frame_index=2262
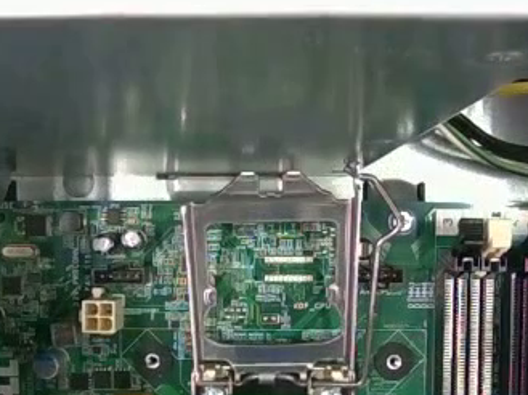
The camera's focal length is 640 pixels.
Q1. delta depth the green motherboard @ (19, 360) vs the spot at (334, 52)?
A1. The green motherboard @ (19, 360) is farther by 0.125 m.

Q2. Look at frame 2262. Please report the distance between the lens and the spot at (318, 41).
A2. 0.064 m, roughly.

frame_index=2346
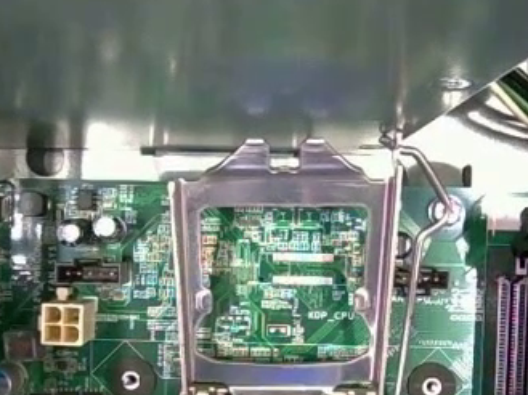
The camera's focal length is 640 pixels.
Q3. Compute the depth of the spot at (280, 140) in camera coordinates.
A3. Its depth is about 0.142 m.

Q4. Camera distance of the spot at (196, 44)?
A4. I'd say 0.076 m.

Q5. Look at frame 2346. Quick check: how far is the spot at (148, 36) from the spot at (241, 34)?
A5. 0.011 m

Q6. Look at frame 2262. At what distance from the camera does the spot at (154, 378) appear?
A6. Roughly 0.193 m from the viewpoint.

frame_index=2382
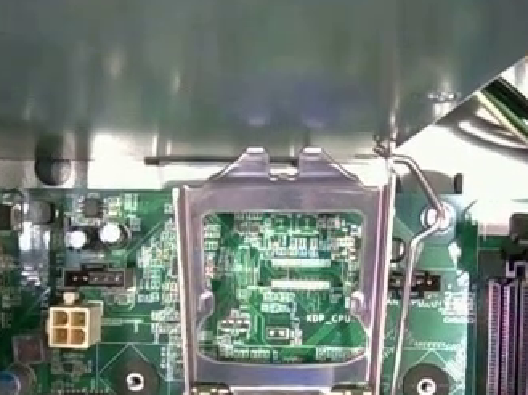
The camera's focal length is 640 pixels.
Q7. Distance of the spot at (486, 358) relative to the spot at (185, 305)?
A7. Straight line: 0.078 m.

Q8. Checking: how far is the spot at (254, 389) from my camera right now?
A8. It's roughly 0.151 m from the lens.

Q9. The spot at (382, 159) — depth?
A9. It's roughly 0.166 m from the lens.

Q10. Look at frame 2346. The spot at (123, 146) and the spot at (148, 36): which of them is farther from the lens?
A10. My answer is the spot at (123, 146).

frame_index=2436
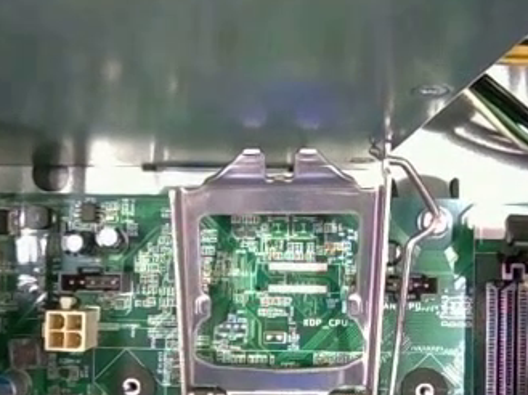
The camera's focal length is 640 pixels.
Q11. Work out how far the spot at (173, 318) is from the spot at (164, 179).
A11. My estimate is 0.037 m.

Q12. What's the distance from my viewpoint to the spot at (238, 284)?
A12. Close to 0.162 m.

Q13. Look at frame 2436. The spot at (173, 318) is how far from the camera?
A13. That's 0.161 m.

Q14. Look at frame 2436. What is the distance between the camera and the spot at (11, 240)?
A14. Roughly 0.162 m from the viewpoint.

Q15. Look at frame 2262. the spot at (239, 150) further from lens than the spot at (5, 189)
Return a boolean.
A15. False

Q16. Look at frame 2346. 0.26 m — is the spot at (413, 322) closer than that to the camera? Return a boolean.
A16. True

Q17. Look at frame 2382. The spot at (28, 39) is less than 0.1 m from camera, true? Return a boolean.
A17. True

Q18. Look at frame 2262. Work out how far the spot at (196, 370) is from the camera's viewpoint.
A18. It's about 0.190 m away.

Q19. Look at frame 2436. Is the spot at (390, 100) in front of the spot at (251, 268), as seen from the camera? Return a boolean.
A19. True

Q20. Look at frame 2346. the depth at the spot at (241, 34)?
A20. It's about 0.072 m away.

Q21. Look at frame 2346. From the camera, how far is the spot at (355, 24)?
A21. 0.068 m.

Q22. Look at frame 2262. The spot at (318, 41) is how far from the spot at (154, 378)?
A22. Best guess: 0.153 m.

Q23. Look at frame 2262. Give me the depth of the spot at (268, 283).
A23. The spot at (268, 283) sits about 0.195 m away.

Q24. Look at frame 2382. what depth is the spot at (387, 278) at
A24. 0.145 m or so.

